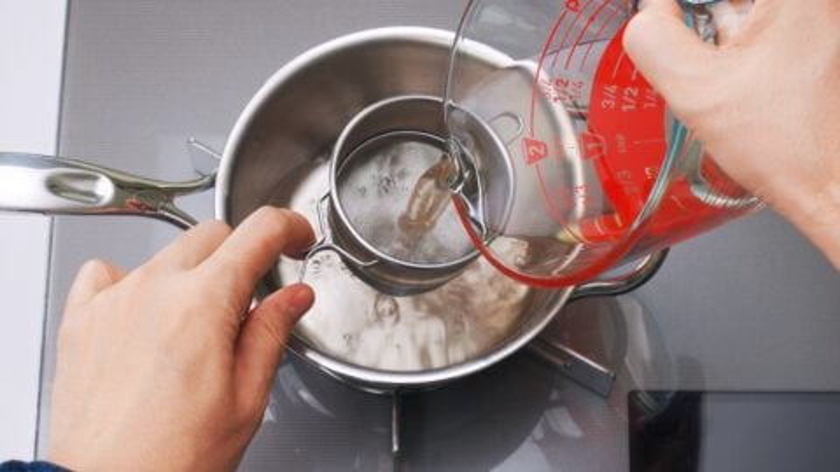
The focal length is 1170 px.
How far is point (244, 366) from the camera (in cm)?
60.9
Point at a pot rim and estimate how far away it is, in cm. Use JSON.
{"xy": [296, 341], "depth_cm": 64.9}
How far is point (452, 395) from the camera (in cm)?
75.1
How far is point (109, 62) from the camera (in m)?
0.822
